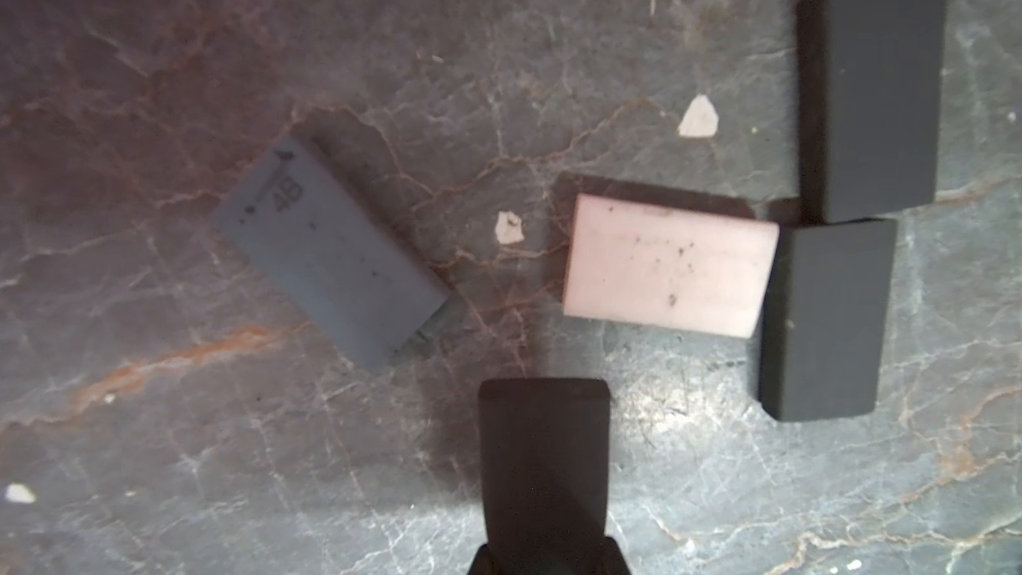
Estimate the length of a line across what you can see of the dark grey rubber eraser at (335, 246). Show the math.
Real size ≈ 2.4 cm
Edge pixels: (286, 294), (368, 215)
Apparent size = √((368 - 286)² + (294 - 215)²) = 114 px
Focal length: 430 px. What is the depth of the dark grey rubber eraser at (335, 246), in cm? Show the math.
Depth = focal length · real size / apparent size = 430 · 2.4 / 114 = 9.1 cm
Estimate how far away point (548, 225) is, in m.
0.101
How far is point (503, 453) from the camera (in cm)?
8.5
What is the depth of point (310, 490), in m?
0.115
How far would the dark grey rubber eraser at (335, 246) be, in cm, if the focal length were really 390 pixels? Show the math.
Depth = focal length · real size / apparent size = 390 · 2.4 / 114 = 8.2 cm
